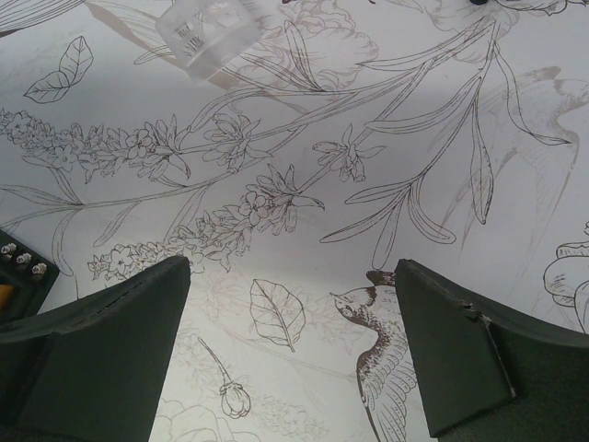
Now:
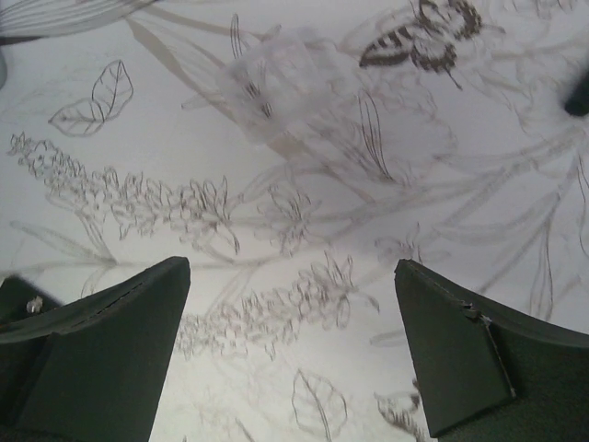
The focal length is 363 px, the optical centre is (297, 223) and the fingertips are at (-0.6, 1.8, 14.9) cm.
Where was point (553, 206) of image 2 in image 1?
[477, 88]
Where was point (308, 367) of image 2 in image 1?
[263, 275]
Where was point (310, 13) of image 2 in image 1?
out of view
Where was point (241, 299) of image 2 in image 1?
[195, 220]
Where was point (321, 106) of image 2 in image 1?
[252, 40]
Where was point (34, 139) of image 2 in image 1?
[12, 112]
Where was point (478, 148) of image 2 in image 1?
[397, 50]
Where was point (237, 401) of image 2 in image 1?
[198, 318]
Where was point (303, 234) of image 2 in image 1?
[246, 151]
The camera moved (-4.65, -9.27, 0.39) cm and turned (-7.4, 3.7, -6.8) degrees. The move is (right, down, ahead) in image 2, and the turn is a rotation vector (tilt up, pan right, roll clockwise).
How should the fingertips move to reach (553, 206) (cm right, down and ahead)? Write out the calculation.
In image 1: (477, 88)
Lens distortion: small
Corrected for the turn = (477, 88) rotated by (7.4, -3.7, 6.8) degrees = (475, 59)
Shift in y = 59 - 206 = -147 px
Pixels from centre = 59 - 223 = -164 px
Depth = (focal length * move down - pixels from centre * move ahead) / shift = (363 * (-9.27) - (-164) * 0.39) / (-147) = (-3365.01 - (-63.96)) / (-147) = -3301.05 / (-147) = 22.5 cm
Right of the camera ~ 16.1 cm
Down from the camera ~ -1.0 cm
Offset = (right, down, depth) - fingertips = (16.1, -1.0, 22.5) - (-0.6, 1.8, 14.9) = (16.7, -2.8, 7.6) cm
Is that point where the fingertips would close? no
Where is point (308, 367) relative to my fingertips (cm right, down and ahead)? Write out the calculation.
In image 1: (263, 275)
Lens distortion: small
Corrected for the turn = (263, 275) rotated by (7.4, -3.7, 6.8) degrees = (236, 222)
Shift in y = 222 - 367 = -145 px
Pixels from centre = 222 - 223 = -1 px
Depth = (focal length * move down - pixels from centre * move ahead) / shift = (363 * (-9.27) - (-1) * 0.39) / (-145) = (-3365.01 - (-0.39)) / (-145) = -3364.62 / (-145) = 23.2 cm
Right of the camera = (x - centre x) * depth / focal length = (308 - 297) * 23.2 / 363 = 0.7 cm
Down from the camera = (y - centre y) * depth / focal length = (367 - 223) * 23.2 / 363 = 9.2 cm
Offset = (right, down, depth) - fingertips = (0.7, 9.2, 23.2) - (-0.6, 1.8, 14.9) = (1.3, 7.4, 8.3) cm
Is that point where the fingertips would close? no
